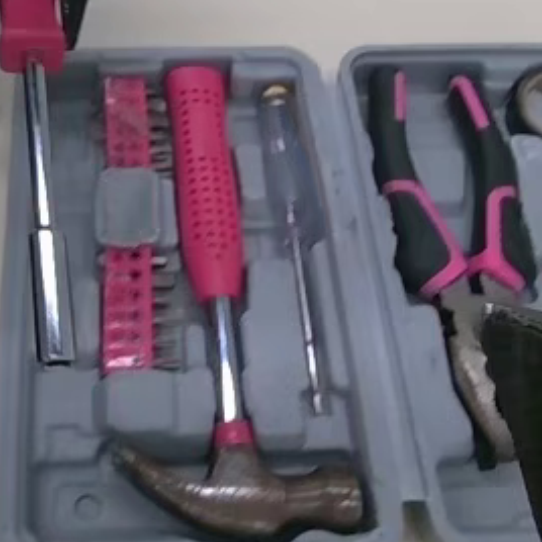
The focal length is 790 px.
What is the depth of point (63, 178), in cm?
30.4
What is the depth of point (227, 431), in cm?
24.1
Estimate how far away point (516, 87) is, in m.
0.314
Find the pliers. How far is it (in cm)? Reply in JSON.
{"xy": [435, 272], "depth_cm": 26.7}
